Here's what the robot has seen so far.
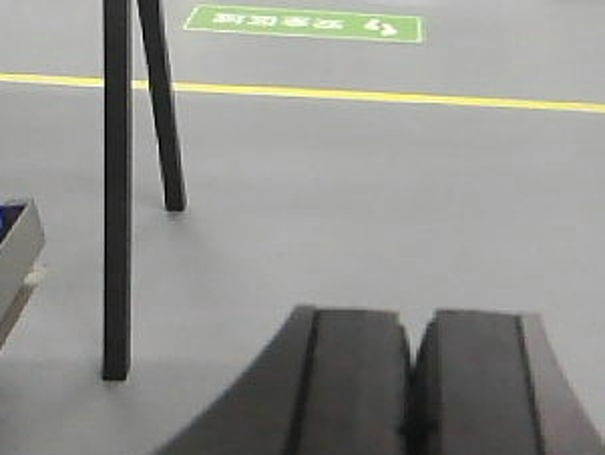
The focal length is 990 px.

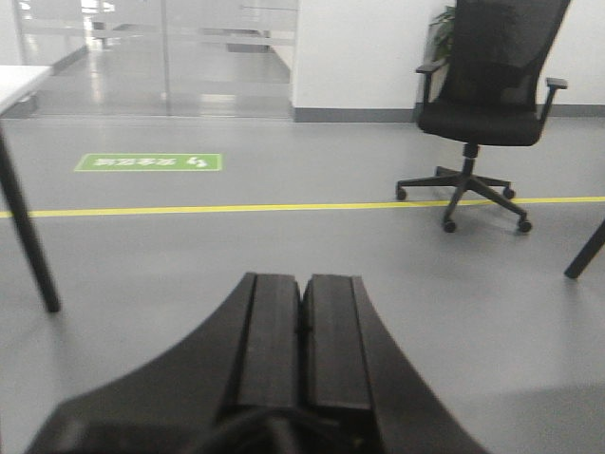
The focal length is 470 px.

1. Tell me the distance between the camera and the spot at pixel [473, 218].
approximately 2.26 m
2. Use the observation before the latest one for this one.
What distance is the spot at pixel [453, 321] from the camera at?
approximately 0.11 m
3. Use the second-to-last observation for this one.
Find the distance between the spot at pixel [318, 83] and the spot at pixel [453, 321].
approximately 2.64 m
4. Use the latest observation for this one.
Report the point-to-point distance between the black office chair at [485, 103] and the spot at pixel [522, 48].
approximately 0.28 m
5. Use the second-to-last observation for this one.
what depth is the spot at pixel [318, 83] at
approximately 2.72 m
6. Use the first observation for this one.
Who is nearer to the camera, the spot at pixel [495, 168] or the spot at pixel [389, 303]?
the spot at pixel [389, 303]
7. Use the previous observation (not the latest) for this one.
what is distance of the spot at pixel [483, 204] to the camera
approximately 2.11 m
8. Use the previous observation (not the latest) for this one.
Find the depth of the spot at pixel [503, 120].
approximately 2.53 m
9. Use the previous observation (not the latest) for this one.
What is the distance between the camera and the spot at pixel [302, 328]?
approximately 0.11 m
